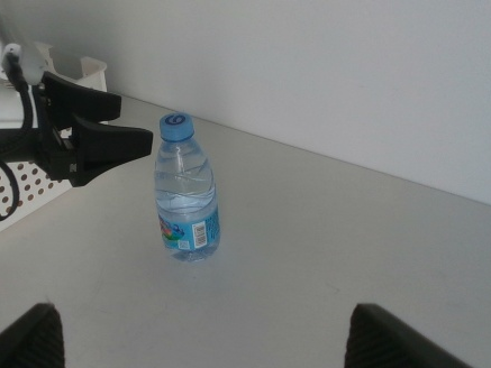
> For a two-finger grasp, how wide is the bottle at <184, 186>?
6 cm
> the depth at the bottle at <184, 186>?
49 cm
